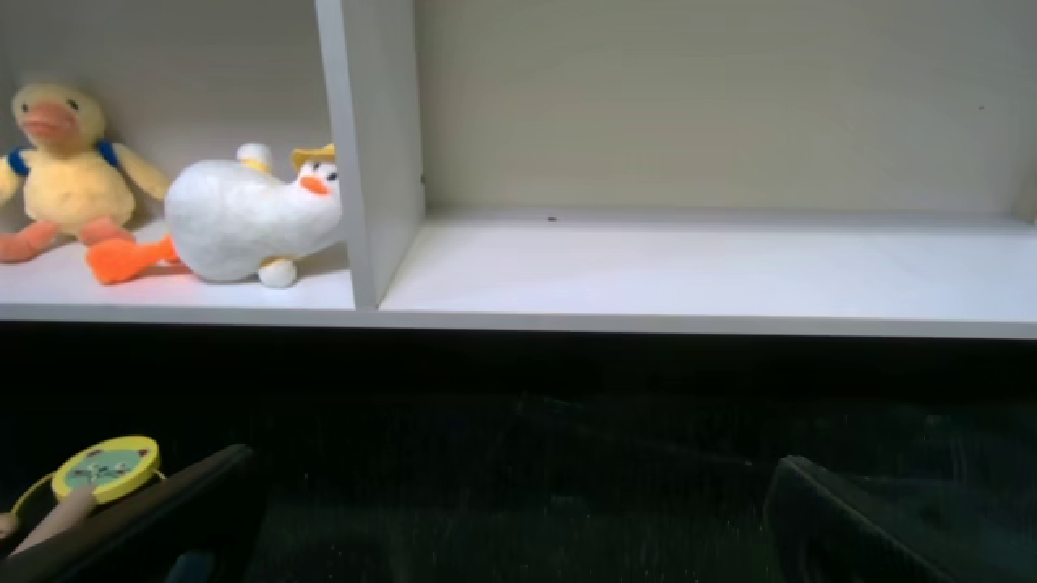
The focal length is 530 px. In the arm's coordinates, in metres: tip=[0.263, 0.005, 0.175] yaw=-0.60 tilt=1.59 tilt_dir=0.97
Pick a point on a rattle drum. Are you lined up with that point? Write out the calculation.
Rattle drum: pixel (98, 475)
Spot straight below the gripper: below the picture
Gap right in the picture ≈ -0.239 m
Gap up in the picture ≈ 0.136 m
Picture right, in the arm's axes = (cos(yaw), sin(yaw)) = (cos(-0.60), sin(-0.60)) = (0.825, -0.565)
Picture up, in the arm's axes = (-sin(yaw), cos(yaw)) = (0.565, 0.825)
Move = gap right × picture right + gap up × picture up = -0.239 × (0.825, -0.565) + 0.136 × (0.565, 0.825) = (-0.120, 0.247) m
Goal = tip + move = (0.263, 0.005) + (-0.120, 0.247) = (0.143, 0.252) m
Distance to move = √((-0.120)² + 0.247²) = 0.275 m
Lined up (within 0.02 m)? 0.275 ≥ 0.02, so no
